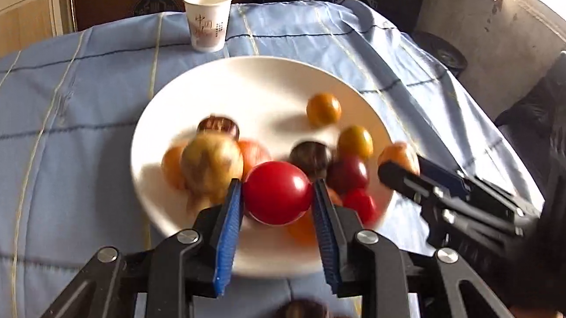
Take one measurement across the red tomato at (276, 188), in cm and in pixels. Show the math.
Real size ≈ 2.9 cm
Edge pixels: (271, 161), (283, 224)
Size in the image = √((283 − 271)² + (224 − 161)²) = 64 px
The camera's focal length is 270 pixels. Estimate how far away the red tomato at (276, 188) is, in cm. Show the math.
Distance = focal length × real size / size in the image = 270 × 2.9 / 64 = 12.2 cm
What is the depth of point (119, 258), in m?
0.061
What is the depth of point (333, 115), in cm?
28.3
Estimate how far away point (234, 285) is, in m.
0.182
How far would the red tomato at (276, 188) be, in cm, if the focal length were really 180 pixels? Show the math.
Distance = focal length × real size / size in the image = 180 × 2.9 / 64 = 8.2 cm
